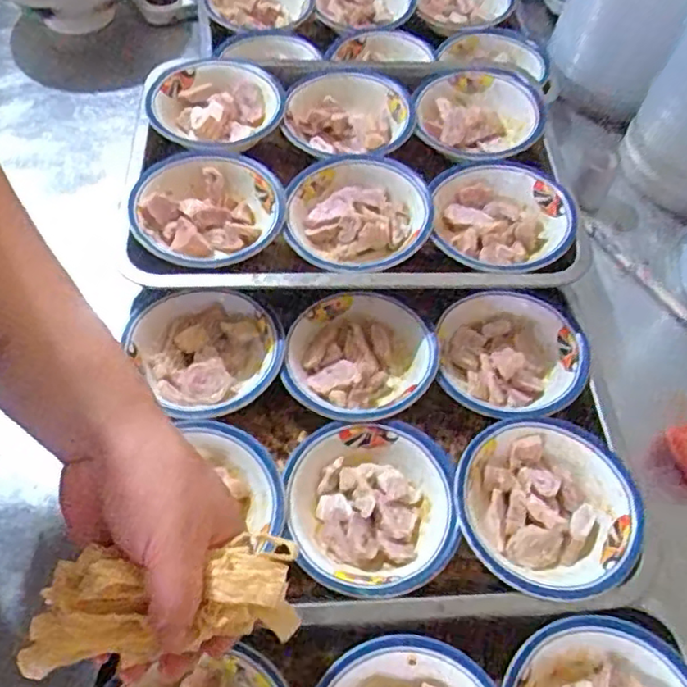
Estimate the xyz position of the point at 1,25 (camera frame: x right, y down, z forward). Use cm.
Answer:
(-40.7, -37.7, 77.0)

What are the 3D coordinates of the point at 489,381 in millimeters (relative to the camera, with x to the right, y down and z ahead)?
(119, 31, 529)

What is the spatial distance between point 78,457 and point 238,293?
0.229 meters

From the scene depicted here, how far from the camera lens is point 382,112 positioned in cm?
61.9

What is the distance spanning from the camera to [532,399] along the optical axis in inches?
20.72

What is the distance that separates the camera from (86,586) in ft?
1.076

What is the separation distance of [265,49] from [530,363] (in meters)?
0.422

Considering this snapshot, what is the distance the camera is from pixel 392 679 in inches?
16.62

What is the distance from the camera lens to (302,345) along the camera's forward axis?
21.33 inches

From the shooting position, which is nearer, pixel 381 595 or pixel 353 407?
pixel 381 595

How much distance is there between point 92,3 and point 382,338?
531 millimetres

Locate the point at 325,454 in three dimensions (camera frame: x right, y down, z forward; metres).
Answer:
(-0.014, 0.084, 0.488)

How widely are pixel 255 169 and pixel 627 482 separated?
1.266 feet

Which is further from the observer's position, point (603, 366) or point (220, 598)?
point (603, 366)

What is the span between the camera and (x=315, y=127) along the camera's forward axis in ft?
2.041

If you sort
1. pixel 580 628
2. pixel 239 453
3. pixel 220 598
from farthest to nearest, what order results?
pixel 239 453 → pixel 580 628 → pixel 220 598

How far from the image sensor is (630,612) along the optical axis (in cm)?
42.1

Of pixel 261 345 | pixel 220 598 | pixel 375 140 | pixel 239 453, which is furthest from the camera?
pixel 375 140

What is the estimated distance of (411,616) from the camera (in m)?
0.417

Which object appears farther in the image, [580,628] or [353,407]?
[353,407]

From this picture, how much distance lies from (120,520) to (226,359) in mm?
219

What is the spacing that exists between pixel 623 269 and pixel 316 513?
0.376m

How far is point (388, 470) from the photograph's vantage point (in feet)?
1.598
